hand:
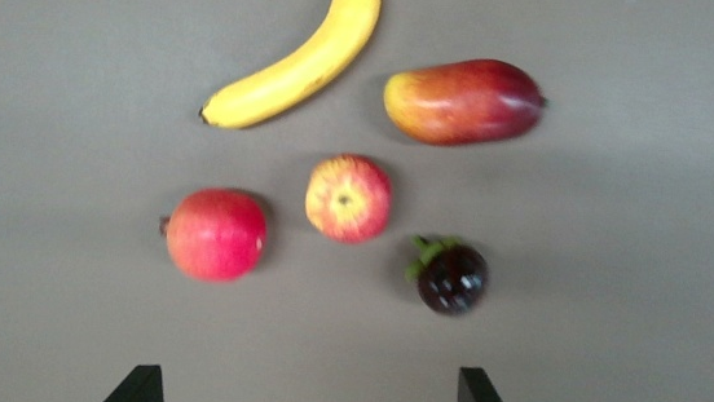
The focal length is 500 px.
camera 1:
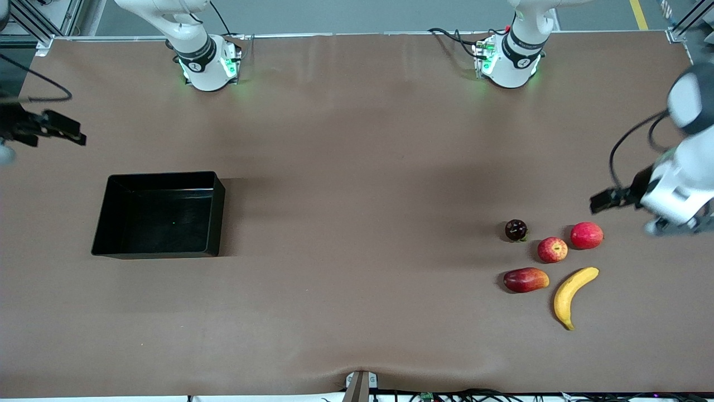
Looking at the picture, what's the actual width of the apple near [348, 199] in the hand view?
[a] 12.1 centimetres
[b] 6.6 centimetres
b
